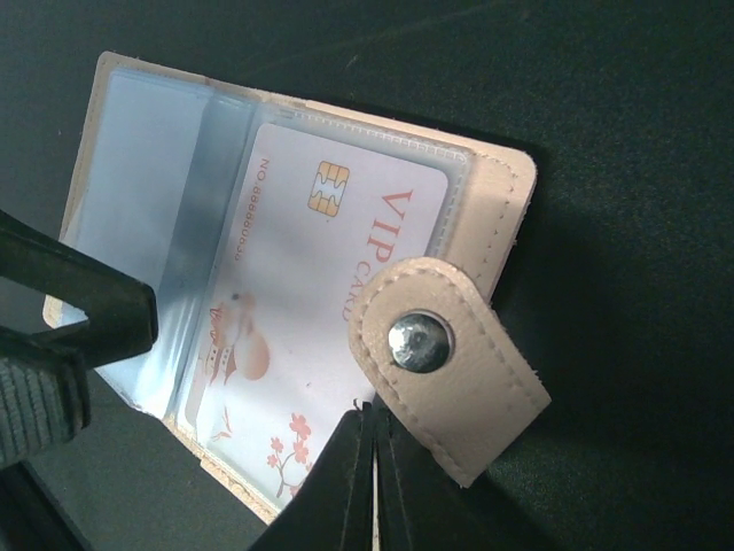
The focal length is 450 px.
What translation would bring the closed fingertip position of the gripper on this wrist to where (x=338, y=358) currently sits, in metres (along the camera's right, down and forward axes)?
(-0.008, -0.015, 0.006)

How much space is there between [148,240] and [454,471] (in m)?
0.11

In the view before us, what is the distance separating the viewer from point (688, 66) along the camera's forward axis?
0.241 ft

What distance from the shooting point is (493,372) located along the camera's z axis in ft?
0.22

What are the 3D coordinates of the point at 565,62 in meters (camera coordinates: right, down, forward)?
(0.038, -0.040, 0.083)

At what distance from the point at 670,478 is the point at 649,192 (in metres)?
0.05

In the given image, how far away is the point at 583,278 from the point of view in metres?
0.08

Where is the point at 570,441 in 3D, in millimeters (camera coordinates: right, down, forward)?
(38, 30, 81)

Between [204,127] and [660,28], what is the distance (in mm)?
107

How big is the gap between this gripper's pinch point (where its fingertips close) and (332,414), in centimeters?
1.2

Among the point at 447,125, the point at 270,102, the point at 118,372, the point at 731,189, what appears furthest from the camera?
the point at 118,372

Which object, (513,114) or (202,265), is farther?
(202,265)

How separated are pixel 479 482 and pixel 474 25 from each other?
9.4cm

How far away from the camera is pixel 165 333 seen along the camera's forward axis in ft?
0.43

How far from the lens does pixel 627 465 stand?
0.249 feet

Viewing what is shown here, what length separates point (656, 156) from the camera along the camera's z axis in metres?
0.07

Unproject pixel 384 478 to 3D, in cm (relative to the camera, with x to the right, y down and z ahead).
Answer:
(0.3, 3.1, 7.0)

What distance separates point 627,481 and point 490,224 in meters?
0.05

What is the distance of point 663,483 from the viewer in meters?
0.07

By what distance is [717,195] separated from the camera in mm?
71

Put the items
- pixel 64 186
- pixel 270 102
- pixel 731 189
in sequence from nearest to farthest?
pixel 731 189, pixel 270 102, pixel 64 186

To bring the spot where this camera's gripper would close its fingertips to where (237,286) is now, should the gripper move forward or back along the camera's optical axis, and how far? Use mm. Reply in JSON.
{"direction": "forward", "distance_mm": 23}

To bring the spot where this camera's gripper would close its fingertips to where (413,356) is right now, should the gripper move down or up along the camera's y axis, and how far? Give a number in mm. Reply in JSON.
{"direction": "up", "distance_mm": 21}

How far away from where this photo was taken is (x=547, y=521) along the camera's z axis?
0.08 m

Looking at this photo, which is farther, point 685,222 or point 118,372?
point 118,372

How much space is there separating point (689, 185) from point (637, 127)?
0.043 feet
